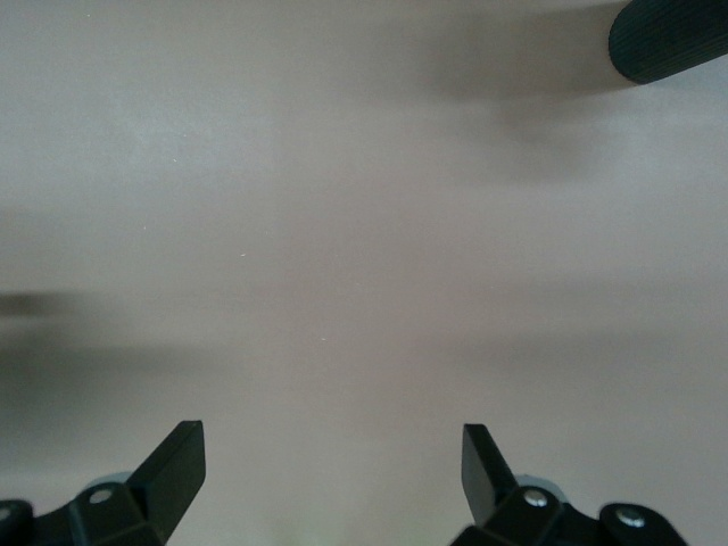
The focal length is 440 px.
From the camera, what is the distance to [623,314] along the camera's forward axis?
0.57 m

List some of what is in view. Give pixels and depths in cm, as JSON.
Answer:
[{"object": "black cylinder", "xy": [671, 40], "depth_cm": 40.8}]

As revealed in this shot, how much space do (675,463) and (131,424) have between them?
2.519 ft

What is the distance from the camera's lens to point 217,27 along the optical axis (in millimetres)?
517

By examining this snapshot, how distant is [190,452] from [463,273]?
46.9 cm

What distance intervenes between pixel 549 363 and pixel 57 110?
70.7cm

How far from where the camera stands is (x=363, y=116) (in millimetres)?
534

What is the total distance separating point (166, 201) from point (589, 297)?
1.834 ft

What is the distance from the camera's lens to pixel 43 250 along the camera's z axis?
0.57 meters

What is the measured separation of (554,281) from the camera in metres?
0.57

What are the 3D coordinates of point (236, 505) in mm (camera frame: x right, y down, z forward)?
(-192, 338, 640)

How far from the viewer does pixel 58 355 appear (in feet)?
1.97

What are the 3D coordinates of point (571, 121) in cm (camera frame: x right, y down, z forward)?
(24.8, -18.6, 53.0)

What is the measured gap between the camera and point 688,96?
1.715 ft

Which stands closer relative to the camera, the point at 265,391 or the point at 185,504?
the point at 185,504

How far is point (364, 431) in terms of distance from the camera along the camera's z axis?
613mm

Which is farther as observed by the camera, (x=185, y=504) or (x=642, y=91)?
(x=642, y=91)
